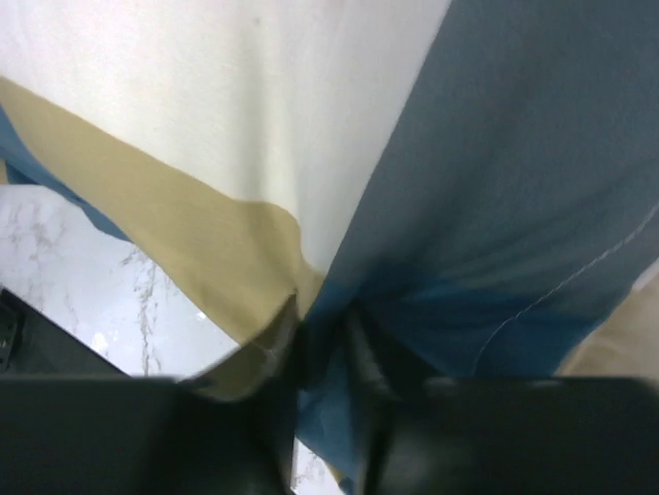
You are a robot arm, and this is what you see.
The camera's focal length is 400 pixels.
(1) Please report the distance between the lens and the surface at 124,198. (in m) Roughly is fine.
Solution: It's about 0.15 meters away.
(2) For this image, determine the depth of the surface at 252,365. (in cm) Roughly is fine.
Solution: It's roughly 8 centimeters from the lens.
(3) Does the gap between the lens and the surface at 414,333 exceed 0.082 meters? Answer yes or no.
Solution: Yes
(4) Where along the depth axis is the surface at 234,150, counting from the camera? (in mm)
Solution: Depth: 120 millimeters.
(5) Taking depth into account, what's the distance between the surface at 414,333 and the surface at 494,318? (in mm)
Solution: I'd say 30 millimeters.
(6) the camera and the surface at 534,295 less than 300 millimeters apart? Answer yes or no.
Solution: Yes
